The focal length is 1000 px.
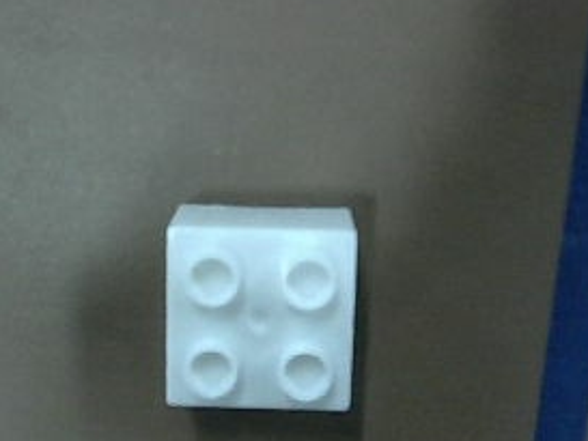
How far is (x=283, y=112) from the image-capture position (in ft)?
0.60

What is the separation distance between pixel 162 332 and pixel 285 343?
0.03 meters

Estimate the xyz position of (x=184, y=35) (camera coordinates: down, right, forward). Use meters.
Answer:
(-0.033, -0.020, 0.179)

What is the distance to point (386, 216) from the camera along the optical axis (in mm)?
185

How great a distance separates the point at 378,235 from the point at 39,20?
0.239ft

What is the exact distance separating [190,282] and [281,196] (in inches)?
1.02

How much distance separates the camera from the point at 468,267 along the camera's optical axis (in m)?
0.19

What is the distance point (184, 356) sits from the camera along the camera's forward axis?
6.80 inches

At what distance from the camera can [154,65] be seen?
18.0 centimetres

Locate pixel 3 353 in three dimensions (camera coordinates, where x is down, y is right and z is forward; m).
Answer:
(0.026, -0.056, 0.192)

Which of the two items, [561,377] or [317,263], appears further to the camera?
[561,377]

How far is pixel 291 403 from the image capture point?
17.3cm

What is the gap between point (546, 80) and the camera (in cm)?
18.0

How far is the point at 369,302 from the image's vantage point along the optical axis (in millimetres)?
189

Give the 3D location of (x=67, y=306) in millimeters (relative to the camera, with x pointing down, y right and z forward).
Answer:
(16, -43, 190)

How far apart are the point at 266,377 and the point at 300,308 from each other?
14mm

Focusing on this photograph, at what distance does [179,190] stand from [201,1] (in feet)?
0.11

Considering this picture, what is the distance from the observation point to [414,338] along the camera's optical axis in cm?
19.0

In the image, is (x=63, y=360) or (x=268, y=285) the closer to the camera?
(x=268, y=285)
